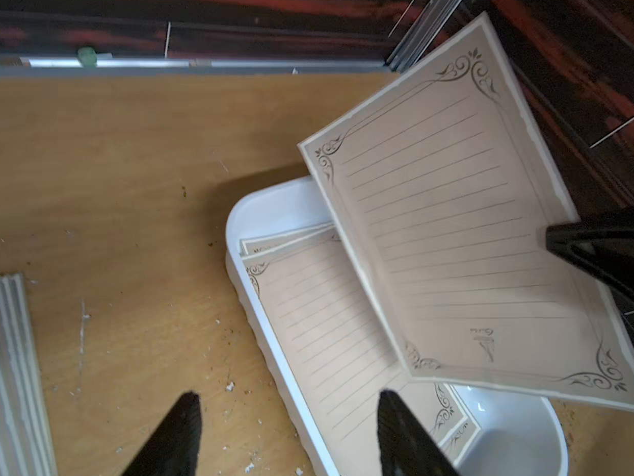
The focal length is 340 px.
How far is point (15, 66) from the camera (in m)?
0.389
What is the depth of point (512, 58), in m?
0.567
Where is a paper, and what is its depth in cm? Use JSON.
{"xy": [438, 178], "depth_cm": 24.2}
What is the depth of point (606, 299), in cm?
19.4
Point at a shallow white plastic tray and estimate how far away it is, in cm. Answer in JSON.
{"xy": [512, 467], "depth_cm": 33.3}
